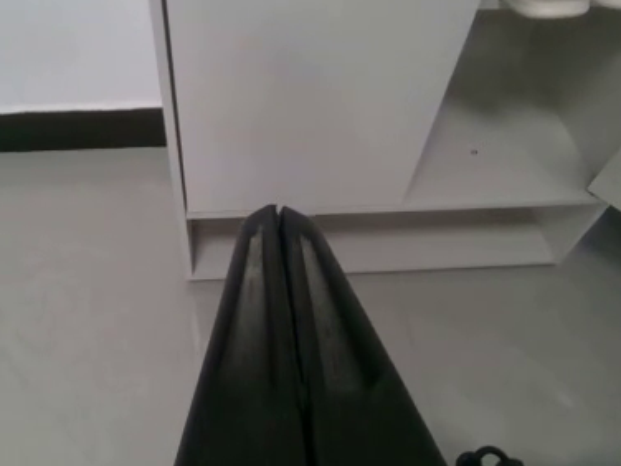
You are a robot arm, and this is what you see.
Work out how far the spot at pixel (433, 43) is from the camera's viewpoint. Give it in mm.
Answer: Roughly 408 mm from the viewpoint.
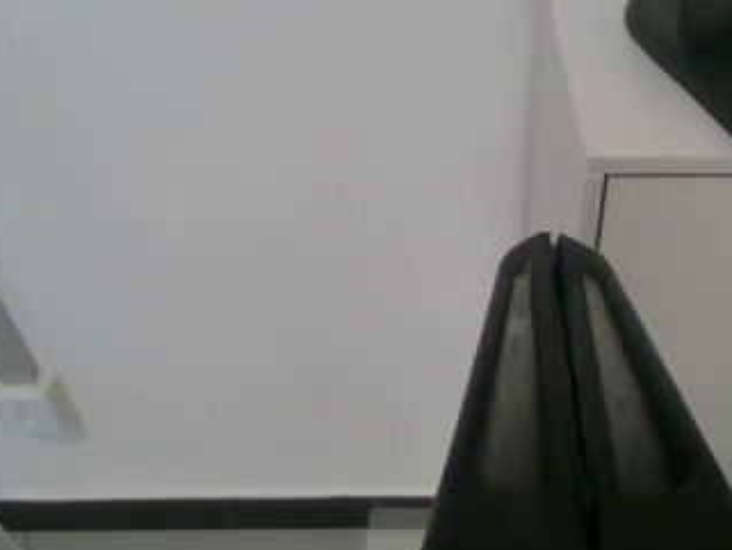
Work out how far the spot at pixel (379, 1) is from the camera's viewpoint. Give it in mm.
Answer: Roughly 519 mm from the viewpoint.
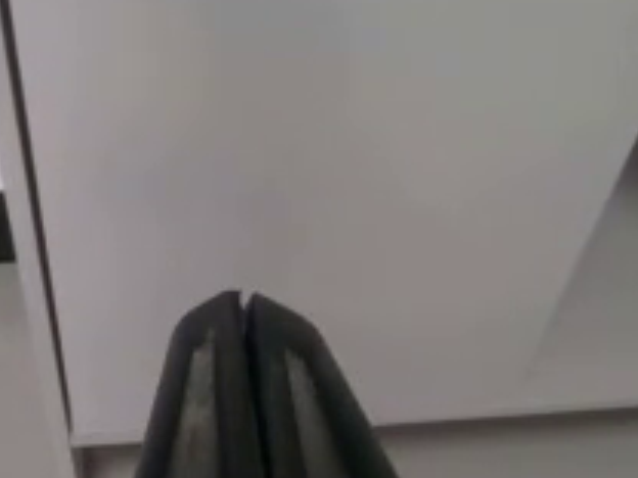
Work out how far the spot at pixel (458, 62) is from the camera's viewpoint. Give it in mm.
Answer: Roughly 339 mm from the viewpoint.
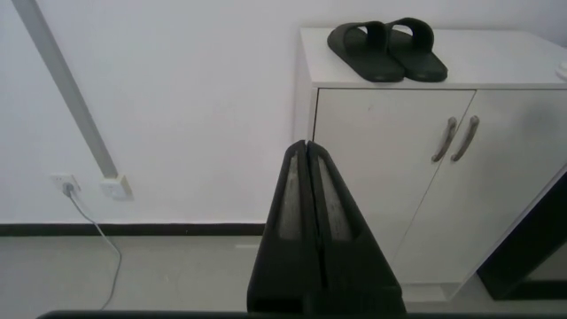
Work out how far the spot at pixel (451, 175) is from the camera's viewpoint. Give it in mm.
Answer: Roughly 483 mm from the viewpoint.
